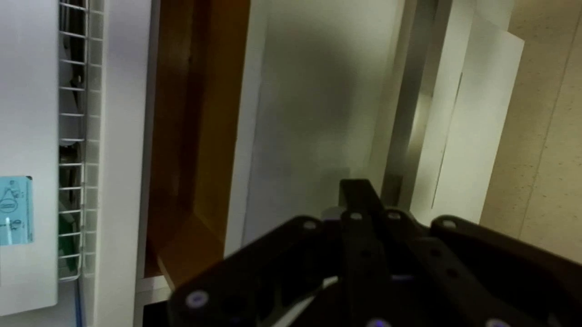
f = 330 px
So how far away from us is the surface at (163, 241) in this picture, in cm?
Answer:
47.0 centimeters
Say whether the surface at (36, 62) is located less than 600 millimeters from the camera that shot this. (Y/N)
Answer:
Y
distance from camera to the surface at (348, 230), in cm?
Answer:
11.6 centimeters
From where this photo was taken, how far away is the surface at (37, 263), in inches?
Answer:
18.3 inches
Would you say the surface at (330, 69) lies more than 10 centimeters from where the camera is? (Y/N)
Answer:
Y
